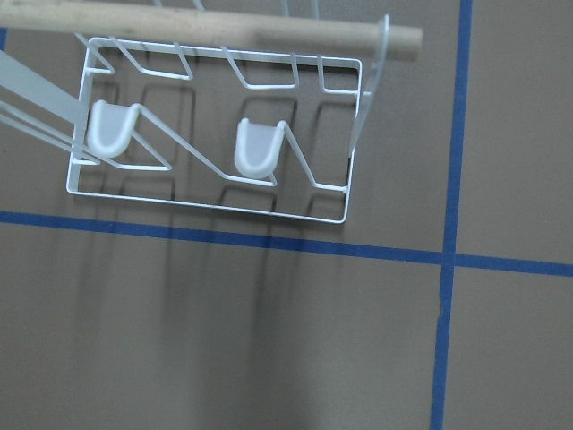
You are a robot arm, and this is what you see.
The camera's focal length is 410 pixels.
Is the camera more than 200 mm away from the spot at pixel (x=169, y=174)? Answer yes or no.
Yes
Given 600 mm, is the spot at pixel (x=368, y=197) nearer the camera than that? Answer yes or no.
Yes
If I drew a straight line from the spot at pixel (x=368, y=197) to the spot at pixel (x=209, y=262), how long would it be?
Roughly 139 mm
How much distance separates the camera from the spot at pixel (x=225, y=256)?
Roughly 337 mm
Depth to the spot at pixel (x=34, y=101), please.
Roughly 285 mm
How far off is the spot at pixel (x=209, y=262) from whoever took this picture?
Roughly 337 mm
